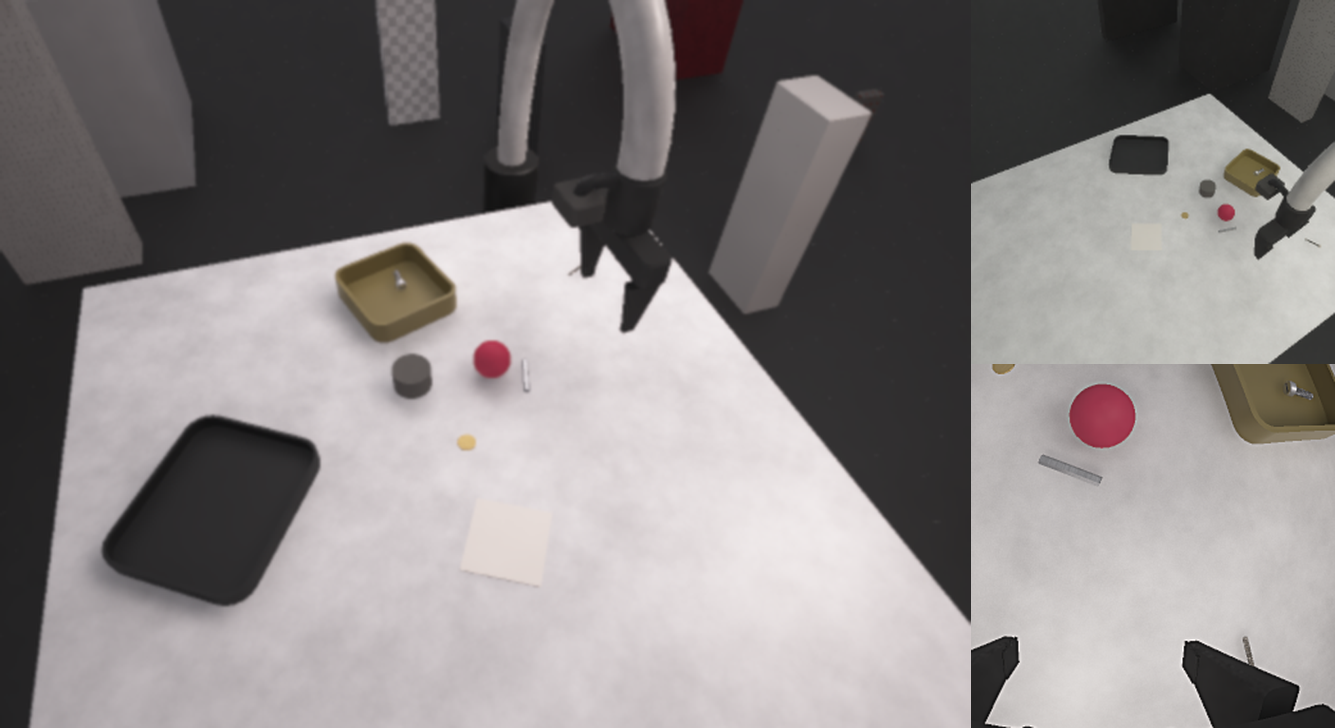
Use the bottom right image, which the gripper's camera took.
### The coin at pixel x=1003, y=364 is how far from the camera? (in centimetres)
approximately 17.8 cm

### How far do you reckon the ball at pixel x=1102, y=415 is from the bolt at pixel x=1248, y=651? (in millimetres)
approximately 210 mm

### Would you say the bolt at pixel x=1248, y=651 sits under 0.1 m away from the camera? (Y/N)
N

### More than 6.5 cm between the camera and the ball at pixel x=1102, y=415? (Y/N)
Y

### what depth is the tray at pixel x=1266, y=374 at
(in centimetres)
approximately 22.5 cm

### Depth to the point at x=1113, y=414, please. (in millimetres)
approximately 158 mm

